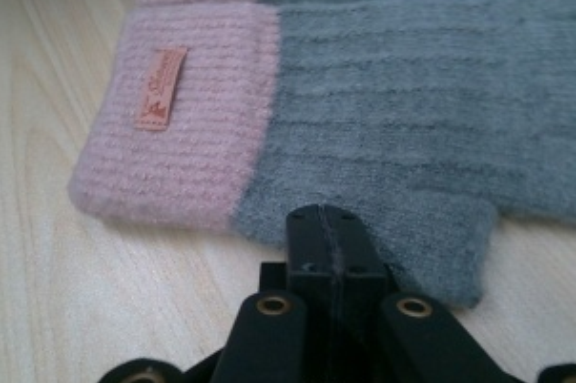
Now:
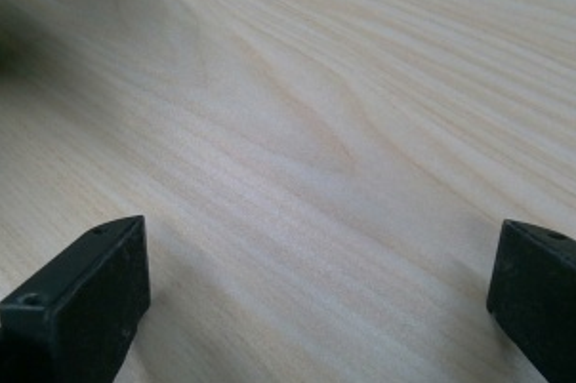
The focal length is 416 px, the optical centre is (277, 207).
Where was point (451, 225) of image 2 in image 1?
out of view
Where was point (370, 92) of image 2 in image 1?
out of view
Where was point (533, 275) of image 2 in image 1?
on the gripper
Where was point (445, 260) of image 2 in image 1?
out of view
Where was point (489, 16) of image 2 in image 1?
out of view
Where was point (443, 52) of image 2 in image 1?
out of view
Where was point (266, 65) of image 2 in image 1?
out of view
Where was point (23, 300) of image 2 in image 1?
on the gripper
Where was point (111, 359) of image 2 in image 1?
on the gripper
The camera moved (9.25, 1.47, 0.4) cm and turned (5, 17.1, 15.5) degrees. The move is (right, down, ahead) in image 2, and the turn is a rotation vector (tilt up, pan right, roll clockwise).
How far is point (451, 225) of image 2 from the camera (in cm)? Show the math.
Match in image 1: out of view, so can't triangulate
Depth by eye ≈ 11.2 cm
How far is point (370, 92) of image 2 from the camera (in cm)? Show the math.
Match in image 1: out of view, so can't triangulate
Depth by eye ≈ 13.5 cm
